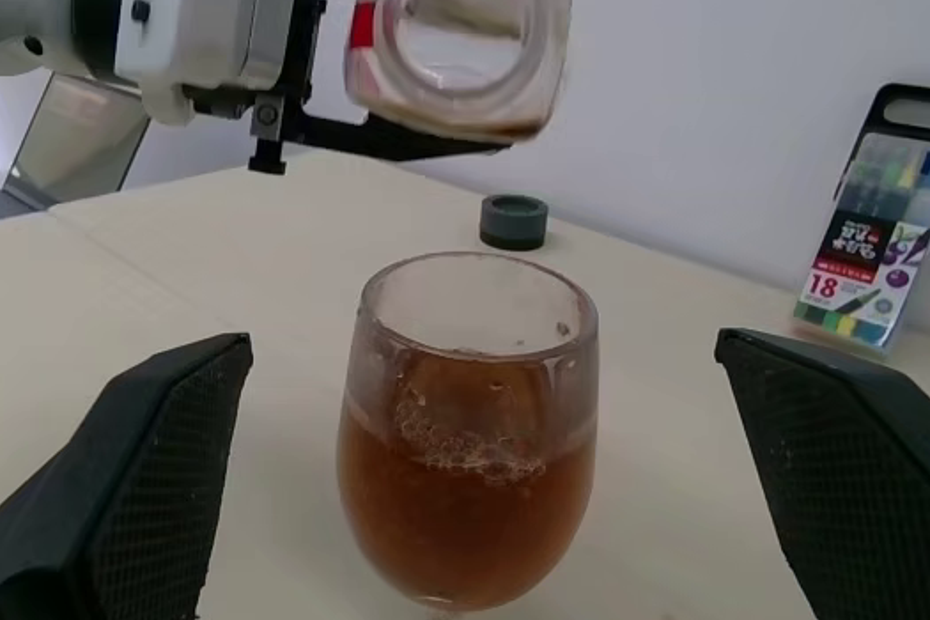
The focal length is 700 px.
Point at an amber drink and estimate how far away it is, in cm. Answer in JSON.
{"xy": [468, 502], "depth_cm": 16.0}
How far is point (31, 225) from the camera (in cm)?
64.0
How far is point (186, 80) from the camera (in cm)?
17.6
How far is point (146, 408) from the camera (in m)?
0.07
